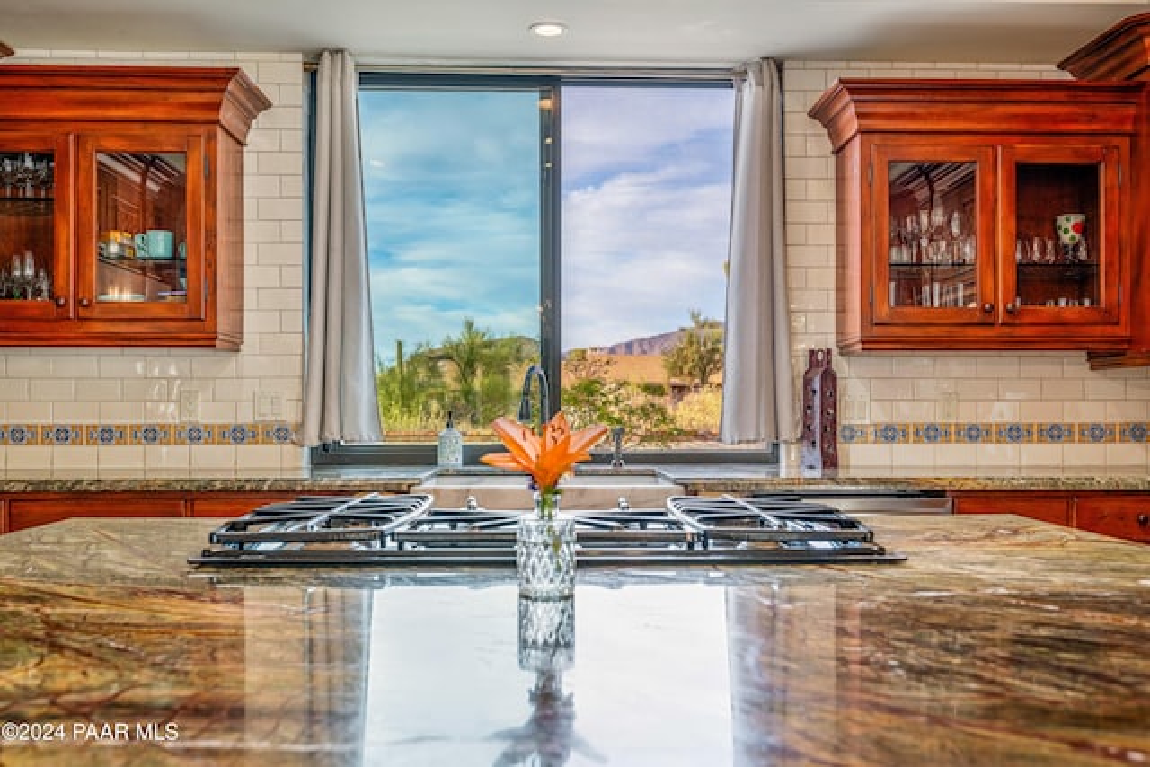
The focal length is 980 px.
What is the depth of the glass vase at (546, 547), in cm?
109.1
